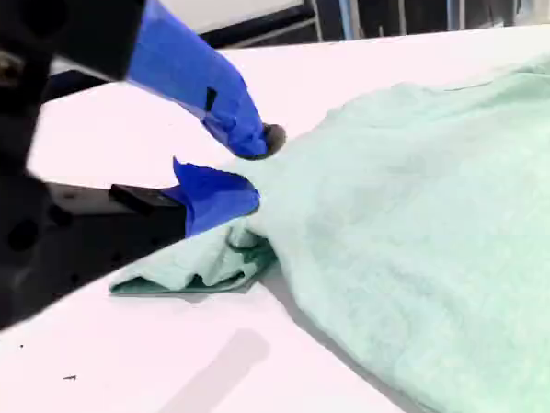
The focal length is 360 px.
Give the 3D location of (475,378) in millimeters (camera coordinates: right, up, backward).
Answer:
(87, -75, -155)

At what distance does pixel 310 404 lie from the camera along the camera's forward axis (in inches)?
6.66

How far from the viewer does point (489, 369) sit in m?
0.157

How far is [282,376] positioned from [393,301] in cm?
7.1

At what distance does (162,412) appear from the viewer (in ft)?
0.603

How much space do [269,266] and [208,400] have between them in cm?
9.9

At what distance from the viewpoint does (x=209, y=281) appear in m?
0.247

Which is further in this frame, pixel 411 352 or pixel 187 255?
pixel 187 255

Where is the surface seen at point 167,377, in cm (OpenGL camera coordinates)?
(-6.0, -9.6, -20.1)

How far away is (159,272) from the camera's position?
25.6 cm

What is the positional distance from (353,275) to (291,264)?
0.135 ft

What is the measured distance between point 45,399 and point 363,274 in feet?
0.655

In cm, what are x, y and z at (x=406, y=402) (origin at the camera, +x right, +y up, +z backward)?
(5.9, -8.8, -16.0)

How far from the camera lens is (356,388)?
17.0 cm

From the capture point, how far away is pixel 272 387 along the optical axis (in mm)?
181

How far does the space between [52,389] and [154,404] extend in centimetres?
7.4

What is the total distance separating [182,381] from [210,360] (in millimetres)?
18

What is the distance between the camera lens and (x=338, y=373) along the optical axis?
17.9 centimetres

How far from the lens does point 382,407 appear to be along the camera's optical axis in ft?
0.526

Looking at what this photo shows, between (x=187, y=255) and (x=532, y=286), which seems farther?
(x=187, y=255)
